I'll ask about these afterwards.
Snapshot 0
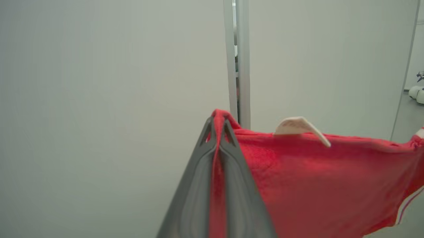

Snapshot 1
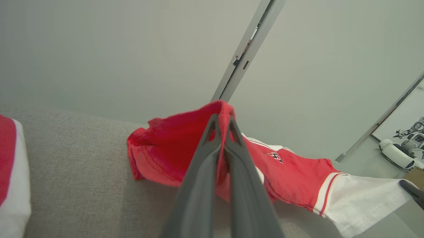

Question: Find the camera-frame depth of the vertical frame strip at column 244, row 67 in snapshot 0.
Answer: 0.543 metres.

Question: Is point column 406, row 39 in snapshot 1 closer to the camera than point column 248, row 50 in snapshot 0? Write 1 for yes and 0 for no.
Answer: 0

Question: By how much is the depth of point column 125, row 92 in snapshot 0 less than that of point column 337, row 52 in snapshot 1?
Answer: 0.284 metres.

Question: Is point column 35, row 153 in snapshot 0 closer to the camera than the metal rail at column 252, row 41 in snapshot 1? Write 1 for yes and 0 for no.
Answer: 1

